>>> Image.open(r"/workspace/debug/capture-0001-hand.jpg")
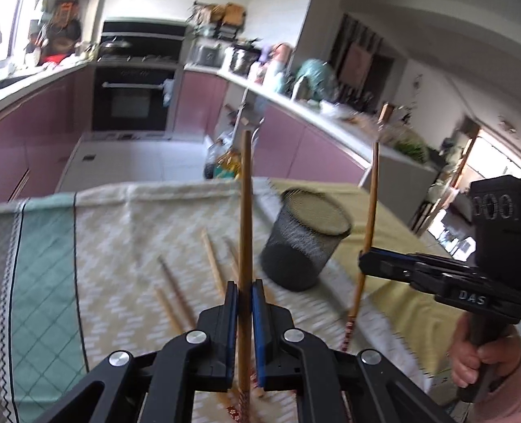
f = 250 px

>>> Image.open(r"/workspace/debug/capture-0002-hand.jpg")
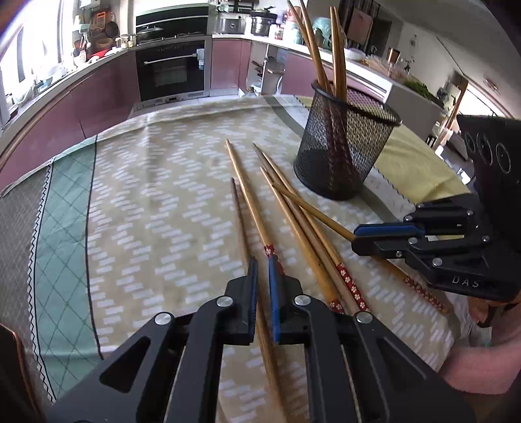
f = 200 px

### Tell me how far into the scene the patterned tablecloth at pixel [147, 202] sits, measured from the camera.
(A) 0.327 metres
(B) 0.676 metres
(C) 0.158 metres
C

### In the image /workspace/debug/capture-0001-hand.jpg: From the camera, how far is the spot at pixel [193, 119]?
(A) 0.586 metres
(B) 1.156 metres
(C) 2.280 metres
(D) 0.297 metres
C

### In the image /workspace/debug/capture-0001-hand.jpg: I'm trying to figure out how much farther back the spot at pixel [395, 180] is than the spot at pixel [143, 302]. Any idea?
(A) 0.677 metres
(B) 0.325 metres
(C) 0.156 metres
A

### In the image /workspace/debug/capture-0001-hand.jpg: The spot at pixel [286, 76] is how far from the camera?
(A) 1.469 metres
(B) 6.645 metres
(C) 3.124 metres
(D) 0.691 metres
A

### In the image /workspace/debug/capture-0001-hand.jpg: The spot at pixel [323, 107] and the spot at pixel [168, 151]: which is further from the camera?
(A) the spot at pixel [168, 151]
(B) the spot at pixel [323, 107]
A

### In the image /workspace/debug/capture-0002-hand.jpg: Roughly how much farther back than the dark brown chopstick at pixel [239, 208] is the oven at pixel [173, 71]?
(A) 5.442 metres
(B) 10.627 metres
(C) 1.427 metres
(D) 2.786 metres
C

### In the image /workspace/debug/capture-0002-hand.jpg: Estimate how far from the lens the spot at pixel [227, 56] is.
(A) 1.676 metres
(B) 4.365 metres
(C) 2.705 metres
A

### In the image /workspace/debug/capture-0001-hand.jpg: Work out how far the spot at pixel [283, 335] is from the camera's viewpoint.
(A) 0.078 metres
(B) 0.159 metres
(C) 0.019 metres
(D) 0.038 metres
A

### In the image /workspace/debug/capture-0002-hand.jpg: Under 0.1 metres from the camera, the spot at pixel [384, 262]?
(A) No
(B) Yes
A

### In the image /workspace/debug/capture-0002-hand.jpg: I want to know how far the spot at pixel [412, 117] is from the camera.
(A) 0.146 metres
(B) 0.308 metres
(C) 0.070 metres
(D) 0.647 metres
D

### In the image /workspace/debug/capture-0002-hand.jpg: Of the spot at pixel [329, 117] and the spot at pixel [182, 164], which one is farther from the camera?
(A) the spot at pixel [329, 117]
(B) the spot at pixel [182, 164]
B

